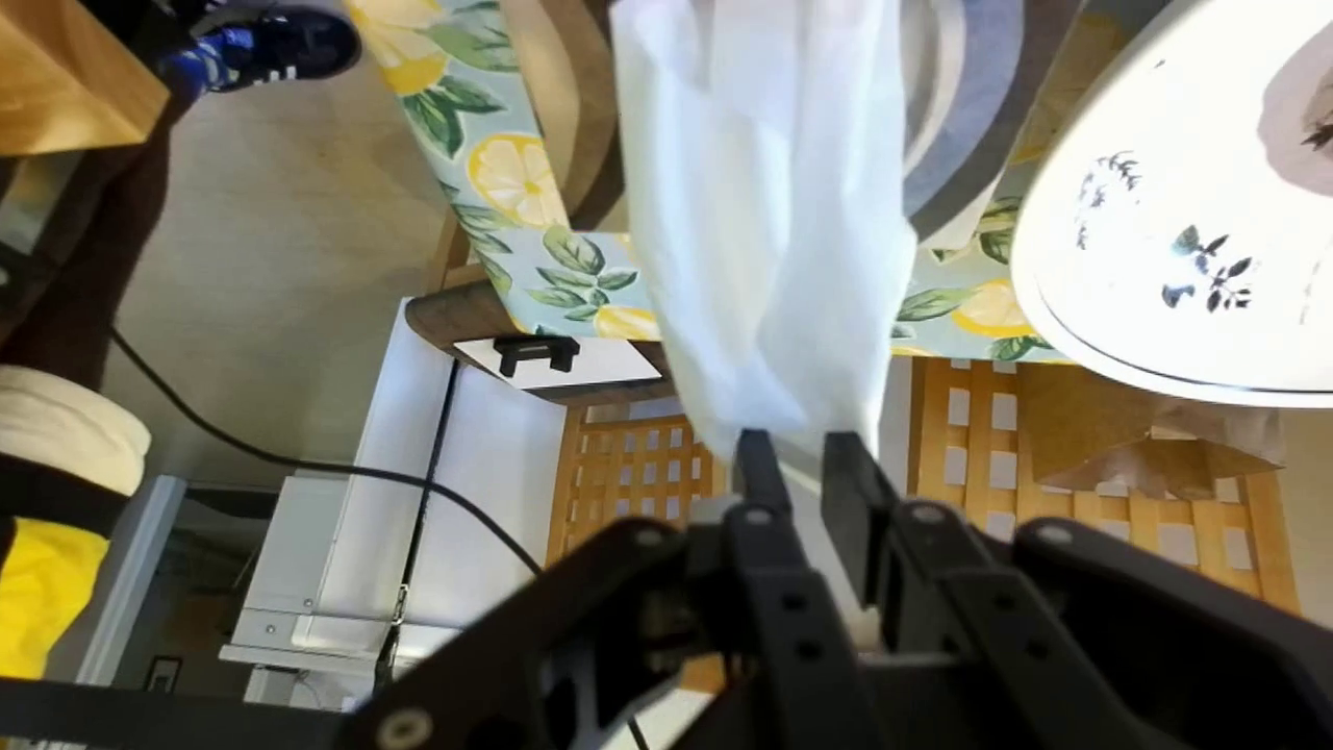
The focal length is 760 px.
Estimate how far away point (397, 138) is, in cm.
156.6
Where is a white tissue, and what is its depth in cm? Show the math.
Position in the image: (756, 79)
Endpoints: (632, 233), (902, 215)
Size in the image = √((902 - 632)² + (233 - 215)²) = 271 px
True size ≈ 5.3 cm
Distance from the camera = focal length × true size / size in the image = 760 × 5.3 / 271 = 14.9 cm
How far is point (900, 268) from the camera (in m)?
0.153
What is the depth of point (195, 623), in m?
4.273
